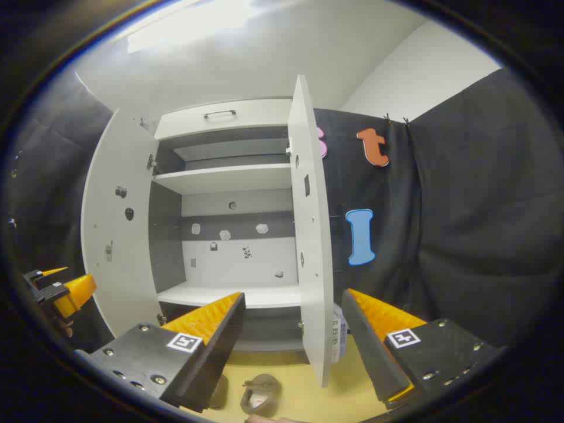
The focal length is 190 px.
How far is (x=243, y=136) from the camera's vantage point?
0.64 metres

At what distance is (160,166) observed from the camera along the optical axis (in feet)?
1.88

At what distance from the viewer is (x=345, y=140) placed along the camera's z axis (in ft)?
3.17

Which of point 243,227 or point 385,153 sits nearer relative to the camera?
point 243,227

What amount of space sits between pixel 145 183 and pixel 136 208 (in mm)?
104

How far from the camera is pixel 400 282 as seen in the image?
0.87 meters

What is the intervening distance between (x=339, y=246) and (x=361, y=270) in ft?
0.65

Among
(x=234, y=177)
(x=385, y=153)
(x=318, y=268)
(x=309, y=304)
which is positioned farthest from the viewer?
(x=385, y=153)

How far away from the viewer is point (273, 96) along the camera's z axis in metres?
0.62

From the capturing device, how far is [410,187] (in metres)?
0.91

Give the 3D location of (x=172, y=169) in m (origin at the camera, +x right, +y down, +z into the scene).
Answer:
(-0.460, -0.201, 0.677)

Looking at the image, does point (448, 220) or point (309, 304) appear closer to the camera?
point (309, 304)

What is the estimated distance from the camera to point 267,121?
58.3 centimetres

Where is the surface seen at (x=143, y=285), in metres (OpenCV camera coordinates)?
(-0.416, 0.244, 0.406)

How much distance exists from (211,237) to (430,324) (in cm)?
81.8

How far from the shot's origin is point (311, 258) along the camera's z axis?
32.0cm

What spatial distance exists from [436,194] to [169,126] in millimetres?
1343

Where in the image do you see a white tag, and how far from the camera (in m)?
(338, 338), 0.456 m
